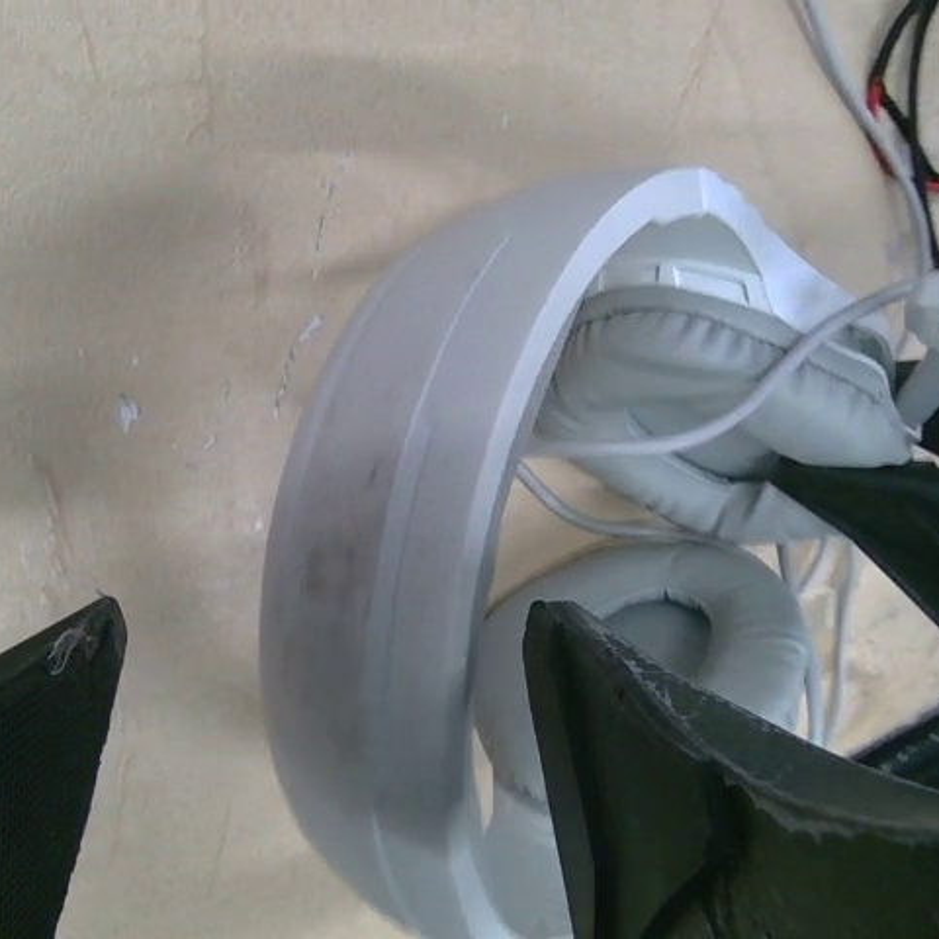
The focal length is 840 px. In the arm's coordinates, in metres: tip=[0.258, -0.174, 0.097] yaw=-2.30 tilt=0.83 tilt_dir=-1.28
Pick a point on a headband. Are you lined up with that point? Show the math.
Headband: pixel (366, 509)
Going straight down, the gripper lands at: (342, 619)
Offset right in the image ≈ 0.000 m
Offset up in the image ≈ 0.021 m
Image right, in the arm's axes = (cos(yaw), sin(yaw)) = (cos(-2.30), sin(-2.30)) = (-0.666, -0.746)
Image up, in the arm's axes = (-sin(yaw), cos(yaw)) = (0.746, -0.666)
Move = offset right × image right + offset up × image up = 0.000 × (-0.666, -0.746) + 0.021 × (0.746, -0.666) = (0.016, -0.014) m
Goal = tip + move = (0.258, -0.174) + (0.016, -0.014) = (0.274, -0.188) m
Length of the move = √(0.016² + (-0.014)²) = 0.021 m
Lined up (within 0.02 m)? 0.021 ≥ 0.02, so no
